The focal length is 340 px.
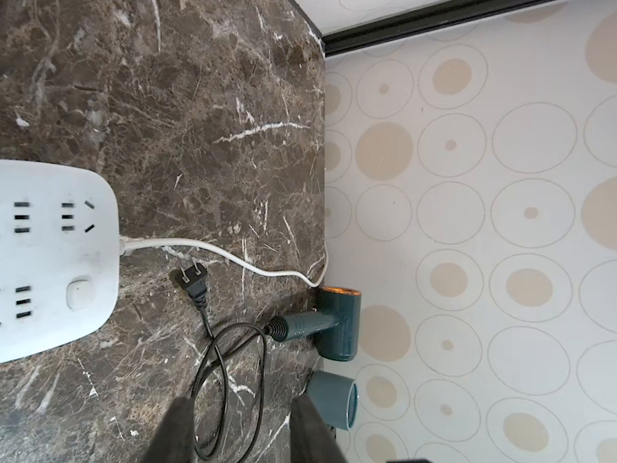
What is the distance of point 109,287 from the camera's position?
20.3 cm

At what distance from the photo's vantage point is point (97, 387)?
0.747ft

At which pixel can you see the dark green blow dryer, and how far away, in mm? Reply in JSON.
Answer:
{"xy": [333, 325], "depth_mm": 596}

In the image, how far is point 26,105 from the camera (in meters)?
0.175

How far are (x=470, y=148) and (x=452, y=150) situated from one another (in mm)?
25

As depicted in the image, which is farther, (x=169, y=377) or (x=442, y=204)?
(x=442, y=204)

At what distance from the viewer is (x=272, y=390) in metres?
0.491

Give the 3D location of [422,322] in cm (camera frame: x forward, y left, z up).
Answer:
(69.6, -20.1, -15.8)

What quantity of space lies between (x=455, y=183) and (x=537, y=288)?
196 mm

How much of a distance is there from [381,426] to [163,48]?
2.421 feet

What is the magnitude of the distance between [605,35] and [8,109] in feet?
2.484

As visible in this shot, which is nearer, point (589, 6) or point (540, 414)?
point (589, 6)

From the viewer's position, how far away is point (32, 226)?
157 mm

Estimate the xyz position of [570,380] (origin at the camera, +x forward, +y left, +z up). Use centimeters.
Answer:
(62.5, -38.9, -21.3)

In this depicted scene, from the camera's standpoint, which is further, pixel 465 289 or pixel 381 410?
pixel 381 410

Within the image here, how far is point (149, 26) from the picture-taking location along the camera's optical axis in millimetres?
261

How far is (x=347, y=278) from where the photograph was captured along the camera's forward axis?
2.433 feet

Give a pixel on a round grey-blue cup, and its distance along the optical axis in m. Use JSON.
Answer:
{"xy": [333, 400], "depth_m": 0.592}

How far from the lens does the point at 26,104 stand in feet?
0.574

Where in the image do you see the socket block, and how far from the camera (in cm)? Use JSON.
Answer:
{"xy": [16, 260], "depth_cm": 15.0}
